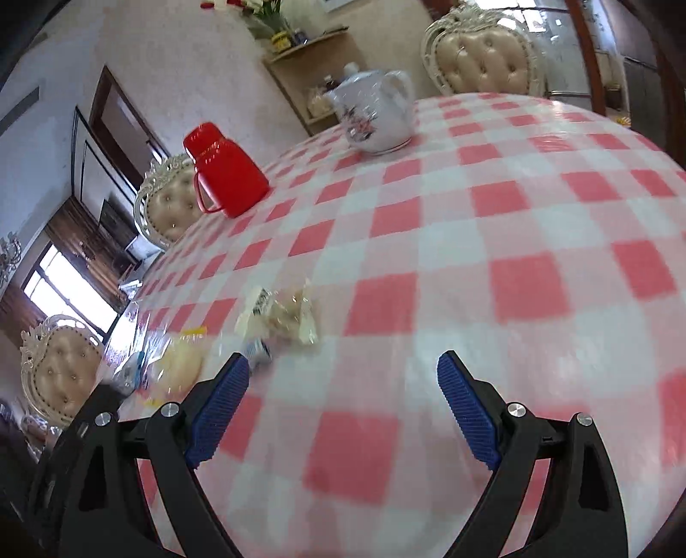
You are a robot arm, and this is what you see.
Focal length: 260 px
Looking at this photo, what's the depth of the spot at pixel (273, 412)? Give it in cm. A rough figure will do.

Estimated at 18 cm.

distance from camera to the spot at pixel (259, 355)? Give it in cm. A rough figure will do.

20 cm or so.

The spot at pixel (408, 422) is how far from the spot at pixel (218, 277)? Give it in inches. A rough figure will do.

Close to 14 in.

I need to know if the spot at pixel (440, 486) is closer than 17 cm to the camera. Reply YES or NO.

YES

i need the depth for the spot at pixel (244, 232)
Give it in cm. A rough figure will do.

Somewhere near 46 cm.

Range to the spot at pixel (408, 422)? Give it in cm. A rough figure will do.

Looks like 13 cm.

